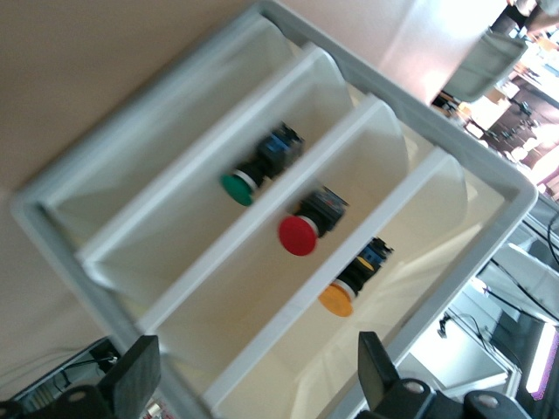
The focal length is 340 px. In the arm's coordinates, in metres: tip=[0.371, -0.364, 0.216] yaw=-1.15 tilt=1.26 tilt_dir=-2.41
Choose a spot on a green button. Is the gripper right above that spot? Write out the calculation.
Green button: at (239, 191)
Where the gripper would land: (31, 82)
Gap right in the picture ≈ 0.070 m
Gap up in the picture ≈ -0.116 m
Picture right, in the arm's axes = (cos(yaw), sin(yaw)) = (cos(-1.15), sin(-1.15)) = (0.408, -0.913)
Picture up, in the arm's axes = (-sin(yaw), cos(yaw)) = (0.913, 0.408)
Move = gap right × picture right + gap up × picture up = 0.070 × (0.408, -0.913) + (-0.116) × (0.913, 0.408) = (-0.077, -0.111) m
Target = tip + move = (0.371, -0.364) + (-0.077, -0.111) = (0.294, -0.475) m
Length of the move = √((-0.077)² + (-0.111)²) = 0.135 m
Lined up (within 0.02 m)? 0.135 ≥ 0.02, so no
